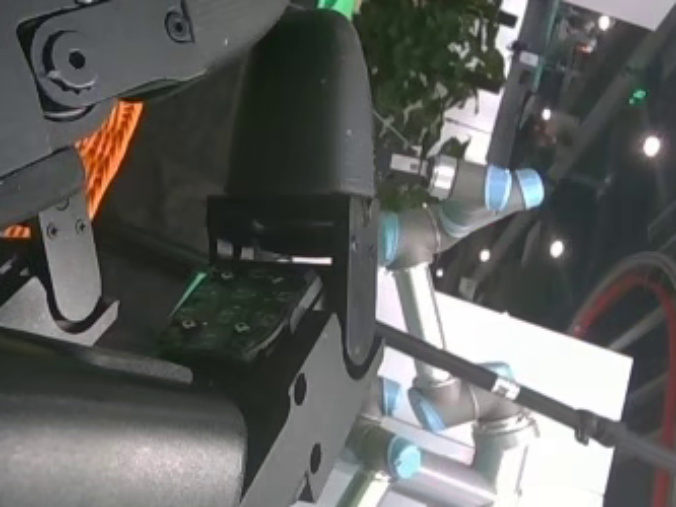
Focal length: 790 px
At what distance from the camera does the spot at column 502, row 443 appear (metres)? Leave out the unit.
1.767
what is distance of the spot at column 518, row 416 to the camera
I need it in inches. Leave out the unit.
70.1
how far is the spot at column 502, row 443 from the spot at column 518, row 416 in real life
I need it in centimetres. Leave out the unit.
6.8
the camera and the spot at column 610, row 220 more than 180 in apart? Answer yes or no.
Yes.
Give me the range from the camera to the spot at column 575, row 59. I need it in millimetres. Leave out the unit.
5979
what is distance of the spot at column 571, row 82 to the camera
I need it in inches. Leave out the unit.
235.4
